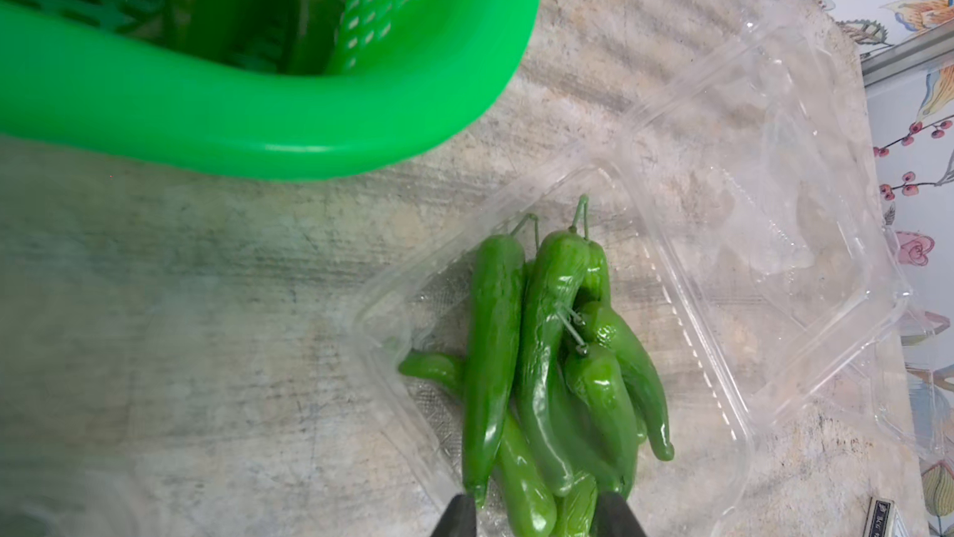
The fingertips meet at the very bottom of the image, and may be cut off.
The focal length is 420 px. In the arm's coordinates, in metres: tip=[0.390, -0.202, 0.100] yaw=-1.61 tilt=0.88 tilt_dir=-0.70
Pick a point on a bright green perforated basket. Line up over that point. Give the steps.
Bright green perforated basket: pixel (47, 74)
Going straight down, the gripper lands at: (405, 455)
Error right in the picture ≈ -0.083 m
Error up in the picture ≈ 0.065 m
Picture right, in the arm's axes = (cos(yaw), sin(yaw)) = (cos(-1.61), sin(-1.61)) = (-0.039, -0.999)
Picture up, in the arm's axes = (-sin(yaw), cos(yaw)) = (0.999, -0.039)
Move = error right × picture right + error up × picture up = -0.083 × (-0.039, -0.999) + 0.065 × (0.999, -0.039) = (0.068, 0.080) m
New position = tip + move = (0.390, -0.202) + (0.068, 0.080) = (0.458, -0.122) m
Length of the move = √(0.068² + 0.080²) = 0.105 m
Lined up before the move (within 0.02 m)? 0.105 ≥ 0.02, so no
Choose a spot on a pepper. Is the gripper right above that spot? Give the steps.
Pepper: pixel (606, 330)
Going straight down, the gripper lands at: (405, 455)
Error right in the picture ≈ 0.057 m
Error up in the picture ≈ 0.044 m
Picture right, in the arm's axes = (cos(yaw), sin(yaw)) = (cos(-1.61), sin(-1.61)) = (-0.039, -0.999)
Picture up, in the arm's axes = (-sin(yaw), cos(yaw)) = (0.999, -0.039)
Move = error right × picture right + error up × picture up = 0.057 × (-0.039, -0.999) + 0.044 × (0.999, -0.039) = (0.042, -0.059) m
New position = tip + move = (0.390, -0.202) + (0.042, -0.059) = (0.432, -0.261) m
Length of the move = √(0.042² + (-0.059)²) = 0.072 m
Lined up (within 0.02 m)? 0.072 ≥ 0.02, so no
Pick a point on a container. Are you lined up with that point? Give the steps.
Container: pixel (756, 281)
Going straight down, the gripper lands at: (405, 455)
Error right in the picture ≈ 0.283 m
Error up in the picture ≈ 0.095 m
Picture right, in the arm's axes = (cos(yaw), sin(yaw)) = (cos(-1.61), sin(-1.61)) = (-0.039, -0.999)
Picture up, in the arm's axes = (-sin(yaw), cos(yaw)) = (0.999, -0.039)
Move = error right × picture right + error up × picture up = 0.283 × (-0.039, -0.999) + 0.095 × (0.999, -0.039) = (0.084, -0.286) m
New position = tip + move = (0.390, -0.202) + (0.084, -0.286) = (0.474, -0.488) m
Length of the move = √(0.084² + (-0.286)²) = 0.298 m
Lined up (within 0.02 m)? 0.298 ≥ 0.02, so no
